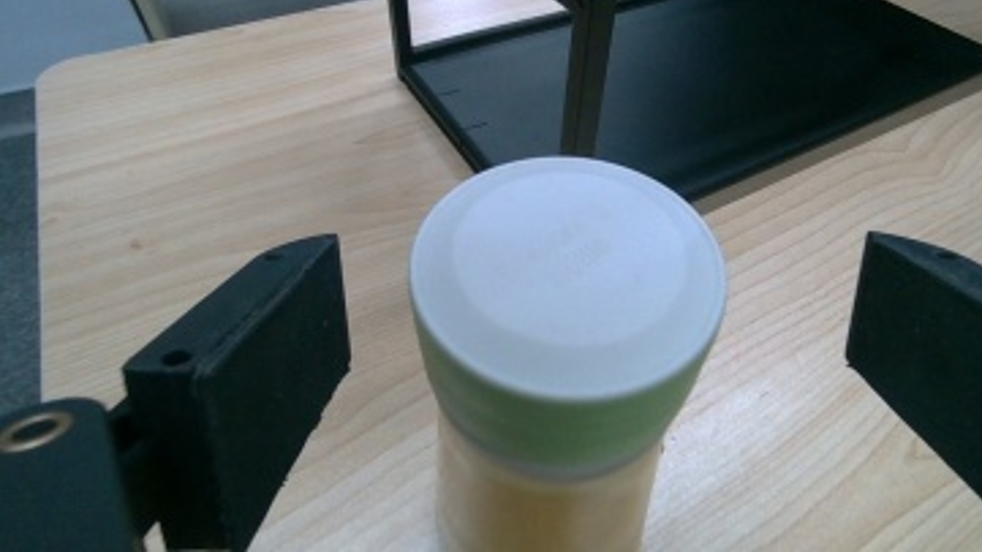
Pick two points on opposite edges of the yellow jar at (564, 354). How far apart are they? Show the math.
Real span ≈ 5.3 cm
Endpoints: (422, 354), (705, 354)
Span in the image = 705 - 422 = 283 px
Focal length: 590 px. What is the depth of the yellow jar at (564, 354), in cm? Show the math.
Distance from the camera = focal length · real span / span in the image = 590 · 5.3 / 283 = 11.0 cm
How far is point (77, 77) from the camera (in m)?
0.446
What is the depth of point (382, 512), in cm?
22.6
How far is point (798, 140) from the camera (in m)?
0.385
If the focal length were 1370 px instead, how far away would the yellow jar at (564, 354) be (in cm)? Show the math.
Distance from the camera = focal length · real span / span in the image = 1370 · 5.3 / 283 = 25.7 cm
